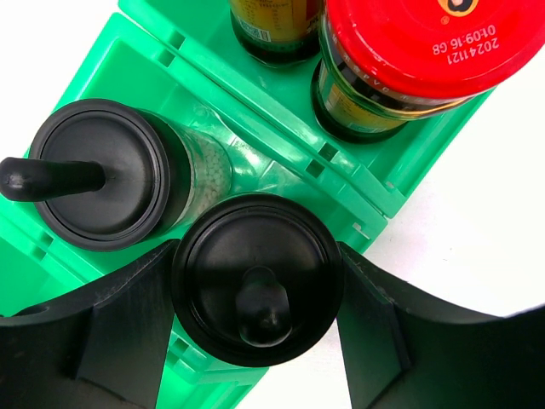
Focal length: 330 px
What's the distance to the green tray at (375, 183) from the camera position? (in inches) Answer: 6.5
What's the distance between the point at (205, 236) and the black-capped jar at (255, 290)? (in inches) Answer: 1.2
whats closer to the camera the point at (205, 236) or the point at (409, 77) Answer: point at (409, 77)
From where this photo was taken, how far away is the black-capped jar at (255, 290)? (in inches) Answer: 3.6
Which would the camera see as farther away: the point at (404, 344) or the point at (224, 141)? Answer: point at (224, 141)
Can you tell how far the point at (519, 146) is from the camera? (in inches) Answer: 8.5
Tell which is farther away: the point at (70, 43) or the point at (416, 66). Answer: point at (70, 43)
